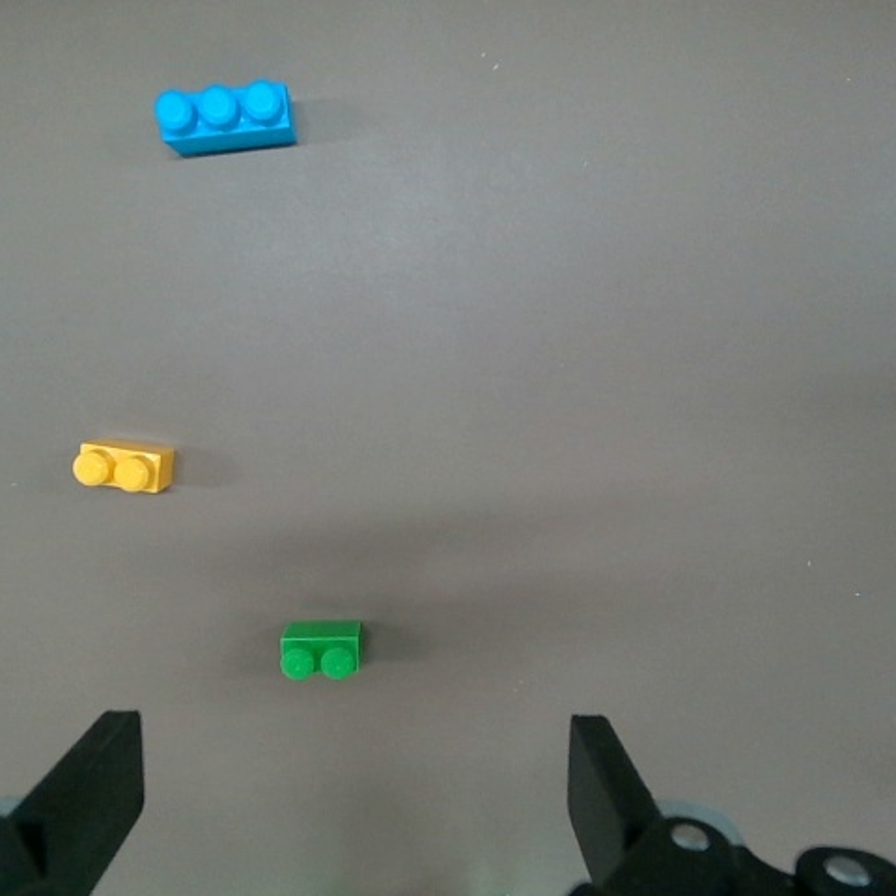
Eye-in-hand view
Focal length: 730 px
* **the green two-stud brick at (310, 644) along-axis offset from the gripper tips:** 41 cm
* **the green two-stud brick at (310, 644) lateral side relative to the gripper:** left
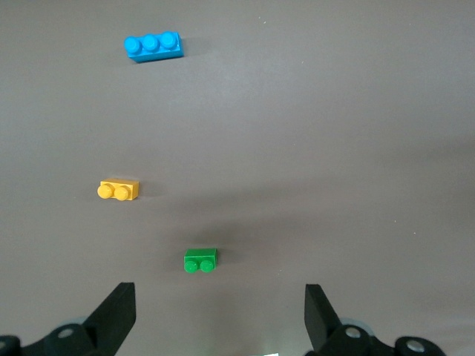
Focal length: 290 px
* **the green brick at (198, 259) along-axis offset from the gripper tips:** 41 cm
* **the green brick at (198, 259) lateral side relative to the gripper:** left
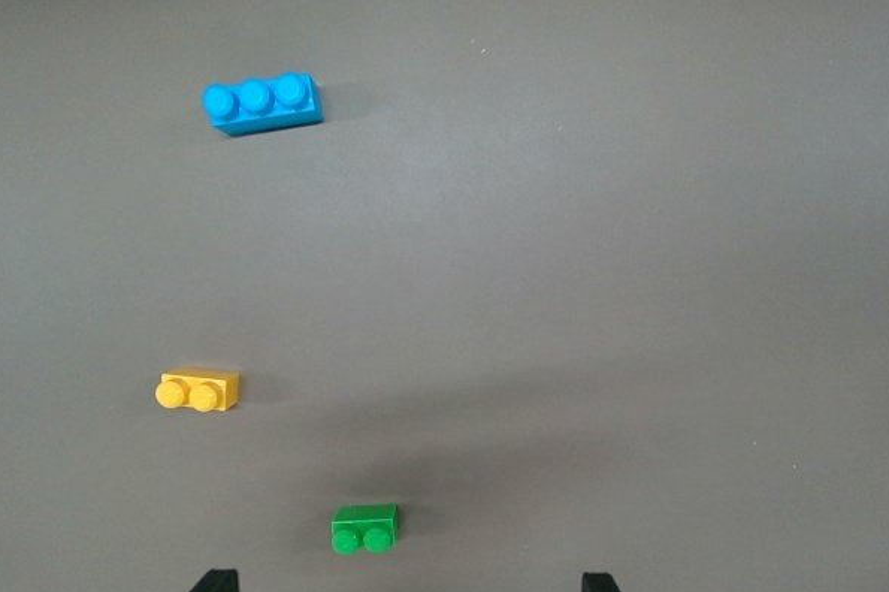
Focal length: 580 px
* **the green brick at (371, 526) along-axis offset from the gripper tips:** 41 cm
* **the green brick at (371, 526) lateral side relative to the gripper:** left
